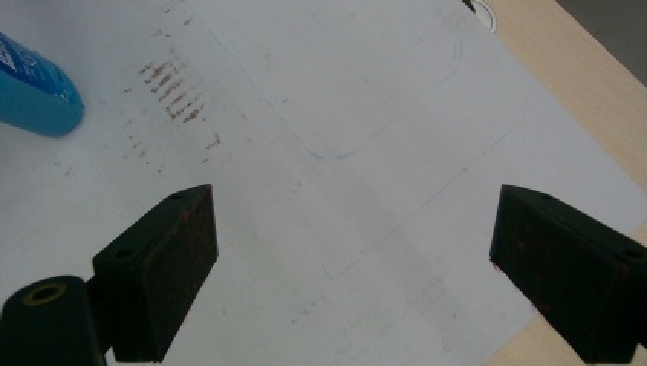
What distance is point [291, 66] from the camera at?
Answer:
13.1 inches.
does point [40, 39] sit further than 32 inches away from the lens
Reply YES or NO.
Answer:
NO.
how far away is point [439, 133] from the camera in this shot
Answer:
12.6 inches.
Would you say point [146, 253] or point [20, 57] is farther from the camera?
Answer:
Point [20, 57].
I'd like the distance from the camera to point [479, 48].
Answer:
13.2 inches.
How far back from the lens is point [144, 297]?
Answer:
2.4 inches.
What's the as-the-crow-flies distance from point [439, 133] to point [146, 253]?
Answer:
11.9 inches.
